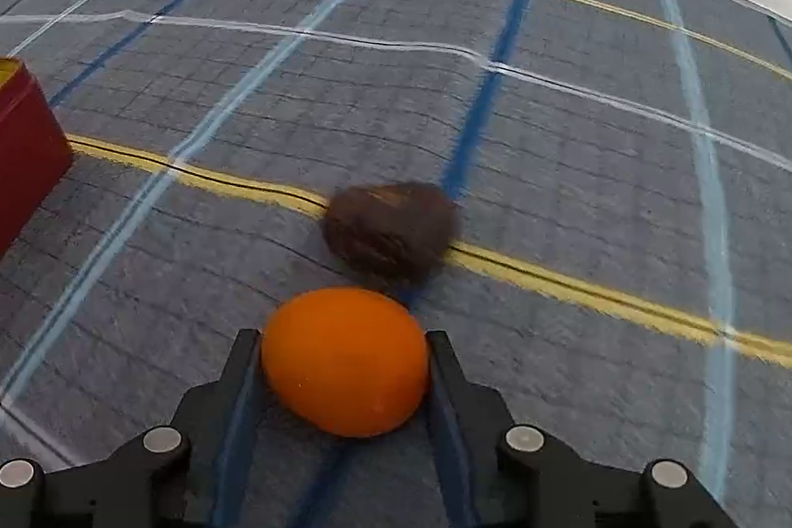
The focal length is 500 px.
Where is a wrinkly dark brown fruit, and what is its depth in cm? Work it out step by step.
Location: (390, 231)
Opposite edges: (323, 233), (455, 233)
Size in pixels = 455 - 323 = 132 px
Physical size ≈ 3.5 cm
Depth = focal length × physical size / size in pixels = 500 × 3.5 / 132 = 13.3 cm
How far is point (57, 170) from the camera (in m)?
0.187
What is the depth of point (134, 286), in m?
0.151
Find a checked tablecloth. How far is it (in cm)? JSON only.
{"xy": [629, 121], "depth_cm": 18.7}
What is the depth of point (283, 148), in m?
0.187
